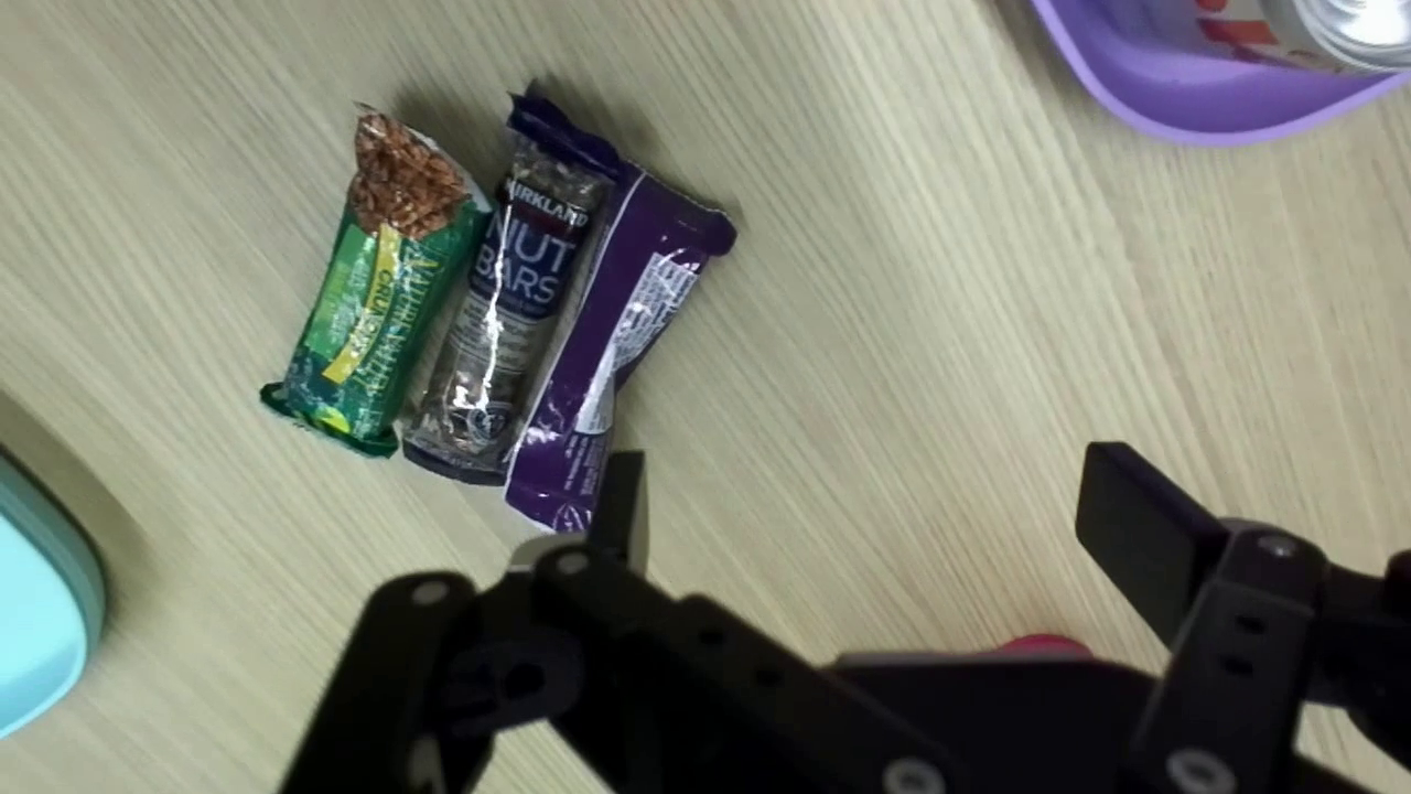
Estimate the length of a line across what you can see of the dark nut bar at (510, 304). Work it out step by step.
Actual size: about 14.2 cm
Edges: (455, 478), (569, 122)
Size in pixels = sqrt((569 - 455)^2 + (478 - 122)^2) = 374 px
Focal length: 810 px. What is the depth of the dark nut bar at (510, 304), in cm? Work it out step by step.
Depth = focal length * actual size / size in pixels = 810 * 14.2 / 374 = 30.8 cm
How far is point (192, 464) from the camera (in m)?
0.346
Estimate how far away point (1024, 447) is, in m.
0.320
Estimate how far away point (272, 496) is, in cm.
35.0
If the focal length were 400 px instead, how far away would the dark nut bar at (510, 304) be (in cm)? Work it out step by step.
Depth = focal length * actual size / size in pixels = 400 * 14.2 / 374 = 15.2 cm
